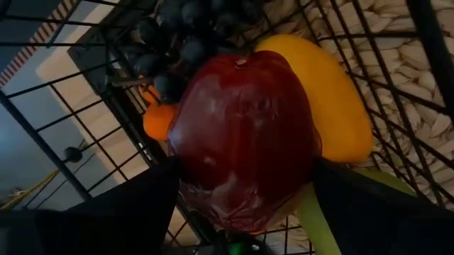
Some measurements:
Query: If a ripple spread out evenly in all directions from the camera, which object would it pass first, the dark red apple or the yellow mango? Answer in JSON.
Result: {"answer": "the dark red apple"}
Query: For someone standing in front of the camera and facing it, is the yellow mango to their right or left? Answer in JSON.
Result: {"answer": "left"}
Query: Which of the dark red apple or the yellow mango could be slid right, as the camera sees it, without getting any closer to the other? Answer in JSON.
Result: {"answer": "the yellow mango"}
Query: If you crop this photo from the top edge downward, is the dark red apple the last of the two to be cut away, compared with the yellow mango? Answer in JSON.
Result: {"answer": "yes"}
